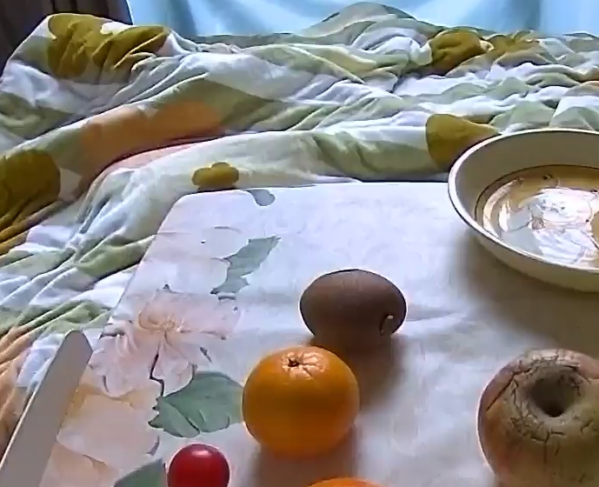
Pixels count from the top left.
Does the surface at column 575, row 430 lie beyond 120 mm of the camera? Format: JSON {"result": true}
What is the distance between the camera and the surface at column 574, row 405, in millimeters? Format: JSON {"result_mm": 247}
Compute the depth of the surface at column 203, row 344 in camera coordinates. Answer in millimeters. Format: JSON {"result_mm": 398}
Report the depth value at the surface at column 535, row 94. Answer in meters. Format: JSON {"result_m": 1.039}
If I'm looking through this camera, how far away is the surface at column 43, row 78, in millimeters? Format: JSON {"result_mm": 1163}
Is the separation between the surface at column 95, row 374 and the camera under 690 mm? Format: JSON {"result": true}
